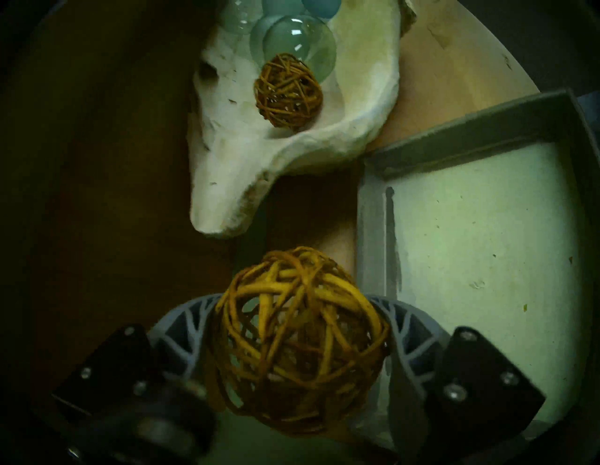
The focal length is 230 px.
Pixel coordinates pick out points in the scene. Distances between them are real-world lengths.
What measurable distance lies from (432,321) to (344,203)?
0.241 metres

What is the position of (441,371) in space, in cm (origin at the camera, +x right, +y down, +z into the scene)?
(4.0, 3.9, 5.7)

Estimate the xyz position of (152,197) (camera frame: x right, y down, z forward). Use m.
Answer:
(-0.223, -0.054, 0.325)

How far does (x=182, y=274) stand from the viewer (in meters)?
0.333

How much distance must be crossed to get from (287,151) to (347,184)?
176 mm

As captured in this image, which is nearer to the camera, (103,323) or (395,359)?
(395,359)

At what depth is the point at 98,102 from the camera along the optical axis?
28.3cm

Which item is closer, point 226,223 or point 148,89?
point 226,223

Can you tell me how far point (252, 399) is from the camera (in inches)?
3.02

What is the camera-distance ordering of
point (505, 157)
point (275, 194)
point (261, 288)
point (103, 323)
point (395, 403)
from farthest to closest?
point (275, 194), point (103, 323), point (505, 157), point (261, 288), point (395, 403)

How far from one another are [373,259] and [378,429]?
15.5 cm

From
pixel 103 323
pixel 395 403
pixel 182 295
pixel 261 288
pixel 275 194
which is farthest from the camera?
pixel 275 194

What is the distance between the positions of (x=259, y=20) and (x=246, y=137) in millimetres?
234

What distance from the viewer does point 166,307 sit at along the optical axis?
12.08 inches

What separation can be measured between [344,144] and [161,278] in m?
0.303

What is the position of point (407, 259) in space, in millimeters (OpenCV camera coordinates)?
(112, 27, 229)

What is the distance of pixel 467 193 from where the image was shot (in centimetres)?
19.8

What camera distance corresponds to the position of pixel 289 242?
37.8cm

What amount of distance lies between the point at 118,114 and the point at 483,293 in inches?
20.45

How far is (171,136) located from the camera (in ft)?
1.201

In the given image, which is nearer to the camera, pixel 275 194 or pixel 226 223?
pixel 226 223

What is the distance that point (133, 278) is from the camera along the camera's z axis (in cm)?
28.6

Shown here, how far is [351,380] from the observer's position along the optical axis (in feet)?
0.257
